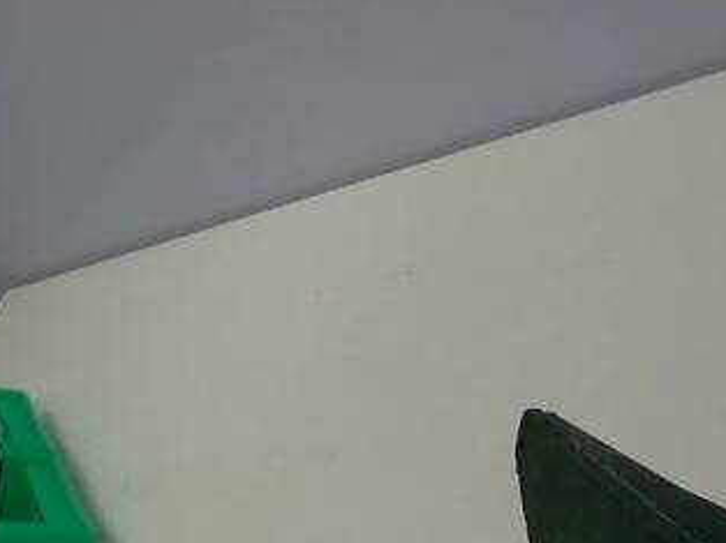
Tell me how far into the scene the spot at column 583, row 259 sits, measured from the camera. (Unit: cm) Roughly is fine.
60 cm
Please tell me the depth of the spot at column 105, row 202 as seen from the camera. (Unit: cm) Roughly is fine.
93 cm
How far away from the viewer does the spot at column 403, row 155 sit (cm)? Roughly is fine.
81 cm
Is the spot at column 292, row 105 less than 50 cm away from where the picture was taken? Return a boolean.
false
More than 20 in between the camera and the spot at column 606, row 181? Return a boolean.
true
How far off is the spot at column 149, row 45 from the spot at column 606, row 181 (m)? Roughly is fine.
0.40 m
